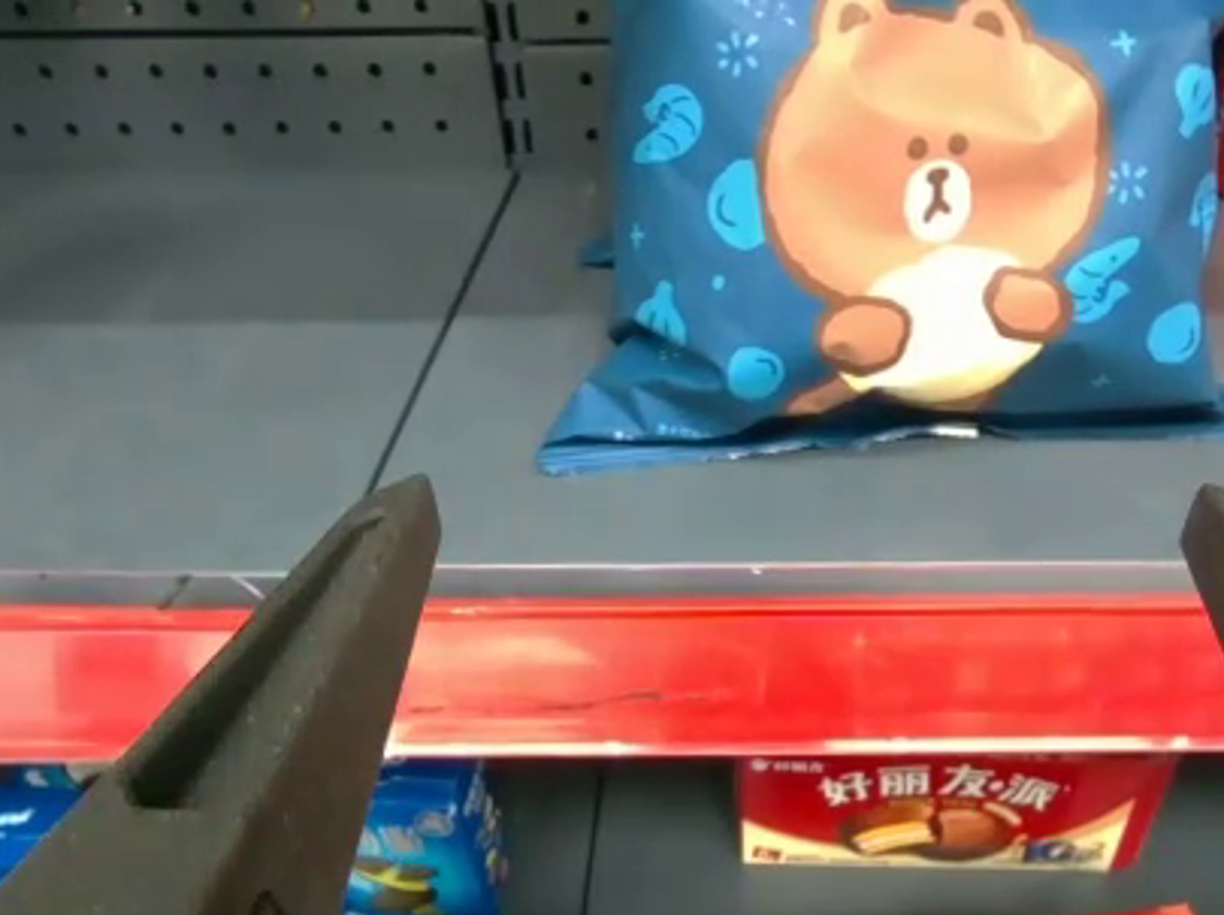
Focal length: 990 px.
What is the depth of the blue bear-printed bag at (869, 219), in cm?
25.2
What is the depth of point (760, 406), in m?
0.257
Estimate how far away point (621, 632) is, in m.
0.236
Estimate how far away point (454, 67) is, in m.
0.448
